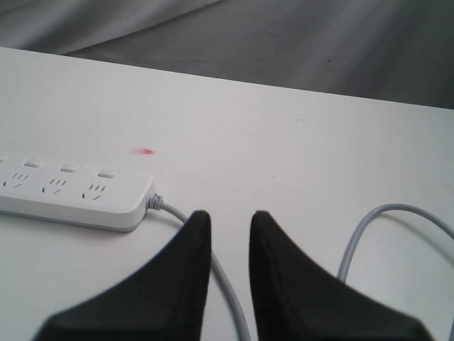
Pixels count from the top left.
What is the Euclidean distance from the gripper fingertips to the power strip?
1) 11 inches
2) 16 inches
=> 1
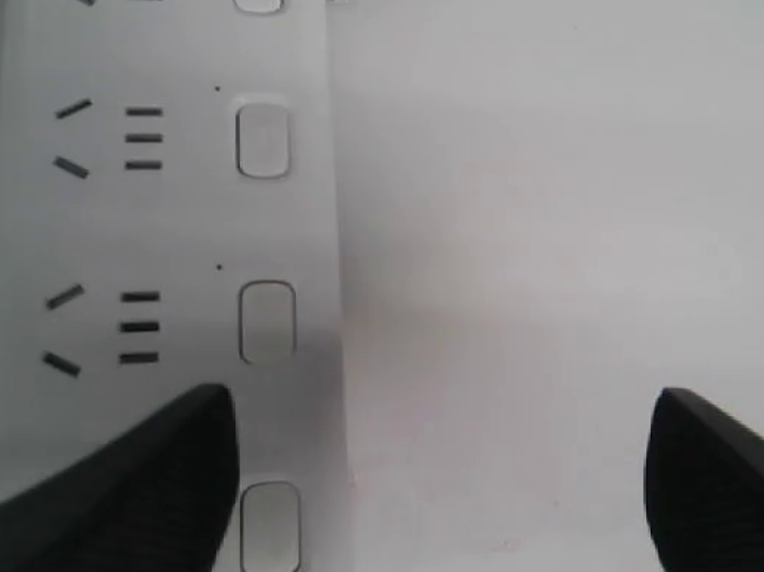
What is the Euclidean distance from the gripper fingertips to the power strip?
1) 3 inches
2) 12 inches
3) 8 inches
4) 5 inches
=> 1
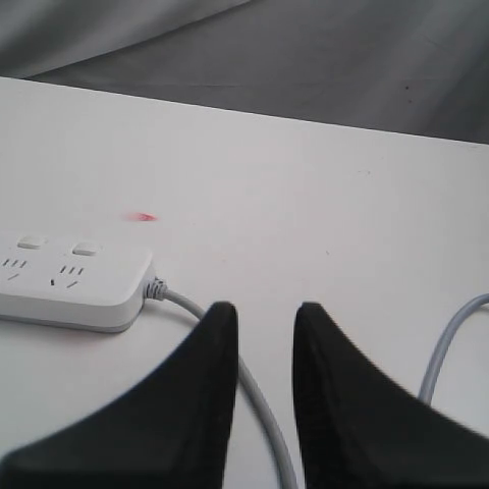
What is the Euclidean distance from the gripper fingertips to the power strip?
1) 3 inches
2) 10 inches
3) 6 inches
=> 2
